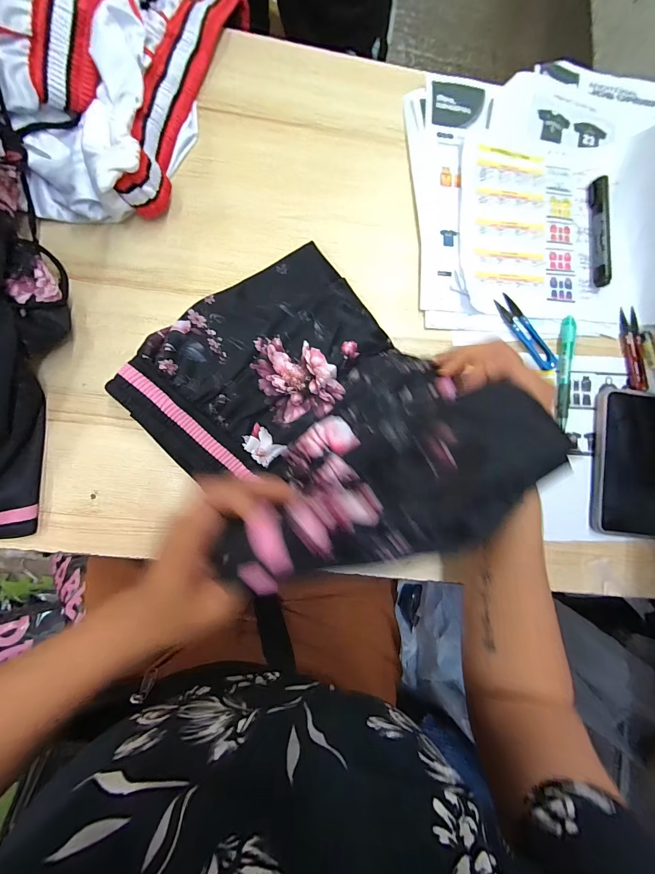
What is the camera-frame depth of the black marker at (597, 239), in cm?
39.1
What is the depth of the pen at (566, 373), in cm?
38.5
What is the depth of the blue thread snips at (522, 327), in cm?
38.6
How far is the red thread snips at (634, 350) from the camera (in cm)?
39.9
